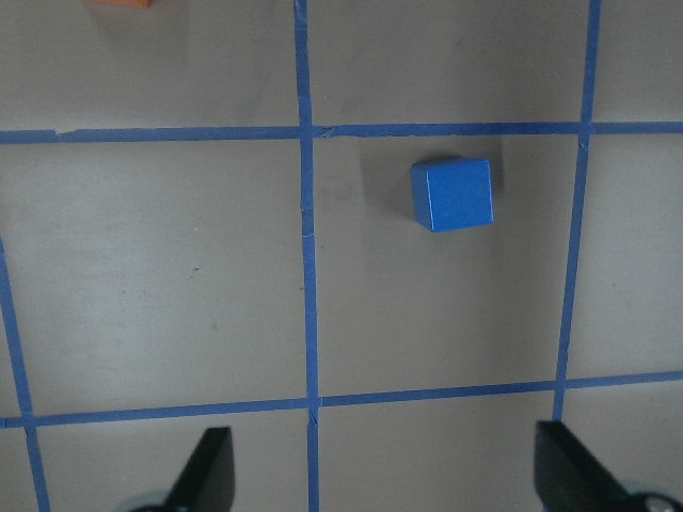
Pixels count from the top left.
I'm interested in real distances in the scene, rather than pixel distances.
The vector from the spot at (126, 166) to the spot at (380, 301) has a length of 23 centimeters.
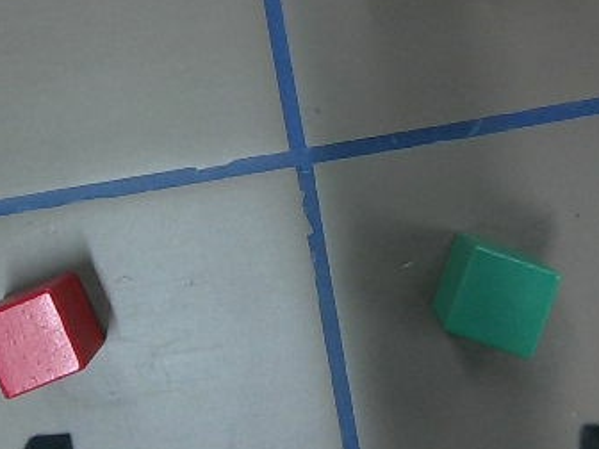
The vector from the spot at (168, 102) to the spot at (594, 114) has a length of 25 centimeters.
